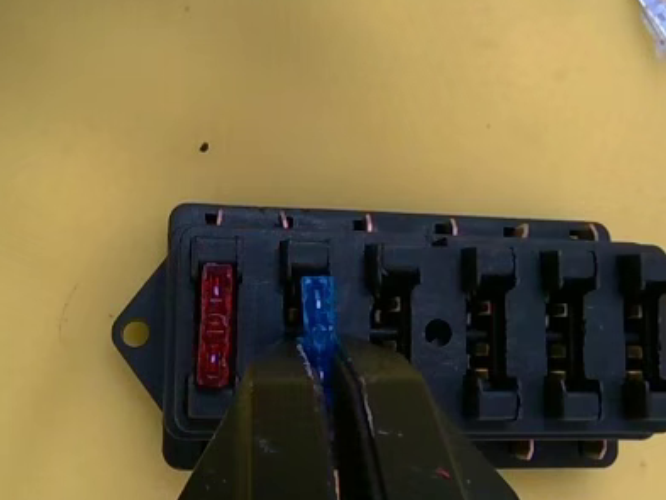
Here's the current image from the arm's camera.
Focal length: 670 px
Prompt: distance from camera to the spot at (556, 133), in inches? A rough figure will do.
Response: 6 in

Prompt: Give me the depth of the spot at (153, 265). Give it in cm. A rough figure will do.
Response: 13 cm

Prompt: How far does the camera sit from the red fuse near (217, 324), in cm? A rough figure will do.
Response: 11 cm

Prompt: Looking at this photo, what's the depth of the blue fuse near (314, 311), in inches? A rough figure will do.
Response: 4 in

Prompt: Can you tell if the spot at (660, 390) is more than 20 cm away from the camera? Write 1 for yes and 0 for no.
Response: 0

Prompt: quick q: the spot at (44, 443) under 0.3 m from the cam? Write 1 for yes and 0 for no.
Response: 1

